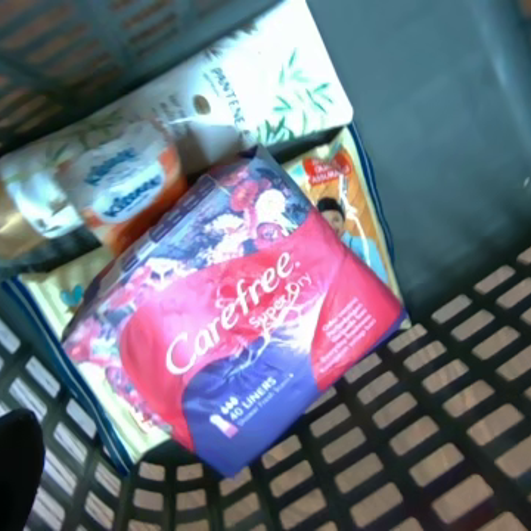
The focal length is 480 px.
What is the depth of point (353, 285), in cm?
23.8
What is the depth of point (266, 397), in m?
0.236
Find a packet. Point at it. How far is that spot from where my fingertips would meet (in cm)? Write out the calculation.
Where the fingertips would meet: at (279, 436), depth ≈ 9.5 cm
Packet: at (238, 310), depth ≈ 22.3 cm
Forward = object depth - fingertip depth = 22.3 - 9.5 = 12.8 cm
Right of the fingertips ≈ -2.0 cm
Down from the fingertips ≈ -1.3 cm
Distance = sqrt(forward^2 + right^2 + down^2) = sqrt(12.8^2 + (-2.0)^2 + (-1.3)^2) = 13.0 cm
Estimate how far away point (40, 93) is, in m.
0.203
